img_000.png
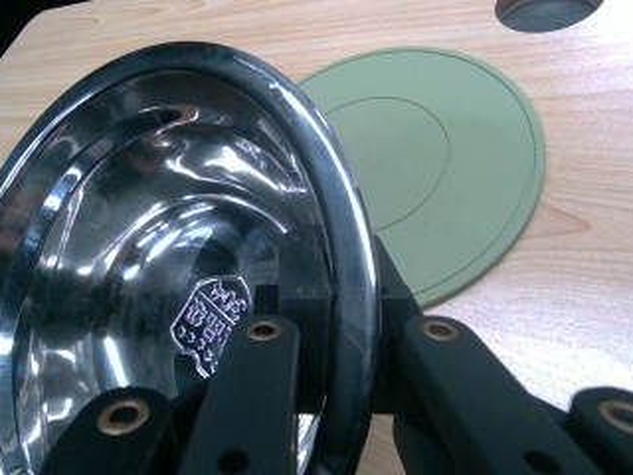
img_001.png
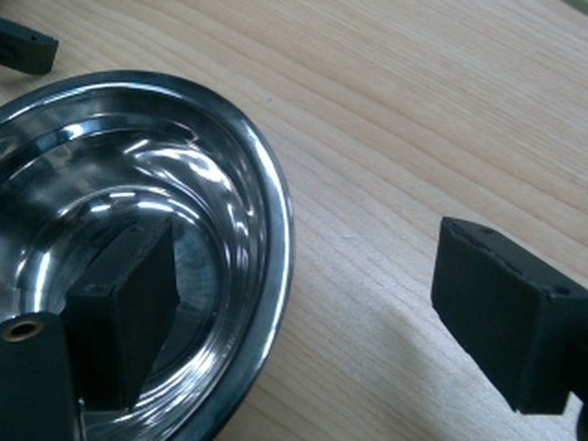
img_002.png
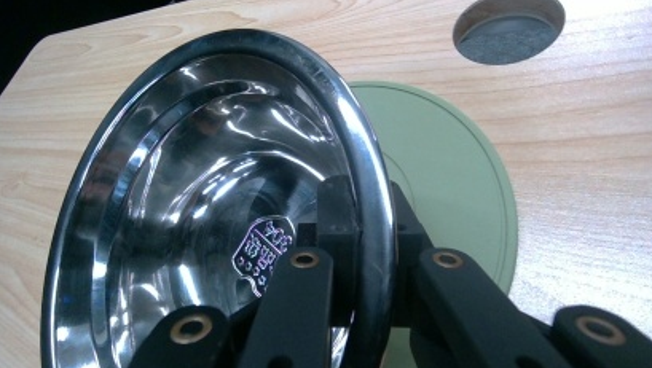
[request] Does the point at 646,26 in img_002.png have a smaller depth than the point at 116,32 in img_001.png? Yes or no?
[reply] Yes.
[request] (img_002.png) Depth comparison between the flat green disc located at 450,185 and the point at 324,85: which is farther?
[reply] The flat green disc located at 450,185.
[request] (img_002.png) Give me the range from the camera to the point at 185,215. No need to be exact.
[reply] Approx. 148 mm.
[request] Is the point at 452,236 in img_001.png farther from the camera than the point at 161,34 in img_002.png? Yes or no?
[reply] No.
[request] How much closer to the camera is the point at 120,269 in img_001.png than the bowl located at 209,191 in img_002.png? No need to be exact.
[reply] 76 mm.
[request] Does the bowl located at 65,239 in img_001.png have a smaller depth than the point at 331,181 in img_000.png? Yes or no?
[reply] No.
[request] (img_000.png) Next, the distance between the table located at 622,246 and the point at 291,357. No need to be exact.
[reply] Approx. 155 mm.
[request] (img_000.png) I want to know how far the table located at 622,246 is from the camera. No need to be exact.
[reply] Approx. 164 mm.
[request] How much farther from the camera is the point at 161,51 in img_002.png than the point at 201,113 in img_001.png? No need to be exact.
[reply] 173 mm.
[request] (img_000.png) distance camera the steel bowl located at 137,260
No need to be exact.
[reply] Approx. 142 mm.
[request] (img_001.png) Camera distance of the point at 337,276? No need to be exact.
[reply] Approx. 147 mm.
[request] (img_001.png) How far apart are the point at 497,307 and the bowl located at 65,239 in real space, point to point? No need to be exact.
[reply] Approx. 152 mm.
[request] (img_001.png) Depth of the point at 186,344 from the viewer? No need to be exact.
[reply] Approx. 143 mm.
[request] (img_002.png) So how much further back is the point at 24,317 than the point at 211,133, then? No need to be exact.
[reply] Approx. 87 mm.
